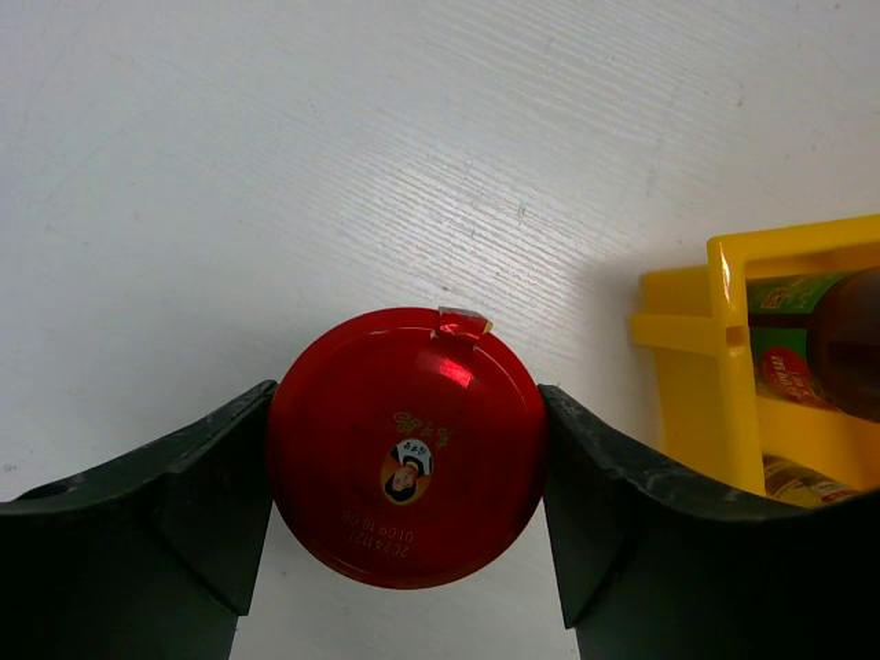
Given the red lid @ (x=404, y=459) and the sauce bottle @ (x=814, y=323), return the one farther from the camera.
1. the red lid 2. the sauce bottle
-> 2. the sauce bottle
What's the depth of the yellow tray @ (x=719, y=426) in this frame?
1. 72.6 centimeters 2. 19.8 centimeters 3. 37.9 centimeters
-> 2. 19.8 centimeters
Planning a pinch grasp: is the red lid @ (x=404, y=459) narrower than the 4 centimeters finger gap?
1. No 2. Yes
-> 1. No
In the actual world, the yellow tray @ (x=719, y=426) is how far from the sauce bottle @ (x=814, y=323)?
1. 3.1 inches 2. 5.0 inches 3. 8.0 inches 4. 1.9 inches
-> 4. 1.9 inches
